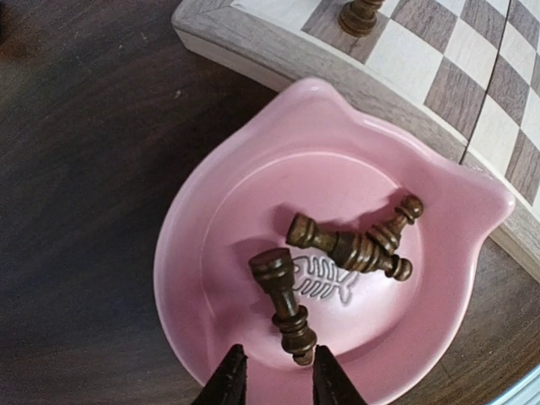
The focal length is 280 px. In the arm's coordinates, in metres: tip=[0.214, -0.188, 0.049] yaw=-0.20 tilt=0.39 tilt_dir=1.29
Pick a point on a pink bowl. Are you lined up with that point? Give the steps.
Pink bowl: at (314, 156)
Going straight down, the gripper lands at: (279, 331)
Offset right in the image ≈ 0.015 m
Offset up in the image ≈ 0.074 m
Image right, in the arm's axes = (cos(yaw), sin(yaw)) = (cos(-0.20), sin(-0.20)) = (0.980, -0.199)
Image up, in the arm's axes = (-sin(yaw), cos(yaw)) = (0.199, 0.980)
Move = offset right × image right + offset up × image up = 0.015 × (0.980, -0.199) + 0.074 × (0.199, 0.980) = (0.029, 0.070) m
Target = tip + move = (0.214, -0.188) + (0.029, 0.070) = (0.243, -0.118) m
Length of the move = √(0.029² + 0.070²) = 0.076 m
Lined up (within 0.02 m)? 0.076 ≥ 0.02, so no
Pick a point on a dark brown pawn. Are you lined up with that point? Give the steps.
Dark brown pawn: at (385, 234)
Going straight down, the gripper lands at: (279, 331)
Offset right in the image ≈ 0.044 m
Offset up in the image ≈ 0.043 m
Image right, in the arm's axes = (cos(yaw), sin(yaw)) = (cos(-0.20), sin(-0.20)) = (0.980, -0.199)
Image up, in the arm's axes = (-sin(yaw), cos(yaw)) = (0.199, 0.980)
Move = offset right × image right + offset up × image up = 0.044 × (0.980, -0.199) + 0.043 × (0.199, 0.980) = (0.052, 0.033) m
Target = tip + move = (0.214, -0.188) + (0.052, 0.033) = (0.266, -0.155) m
Length of the move = √(0.052² + 0.033²) = 0.062 m
Lined up (within 0.02 m)? 0.062 ≥ 0.02, so no
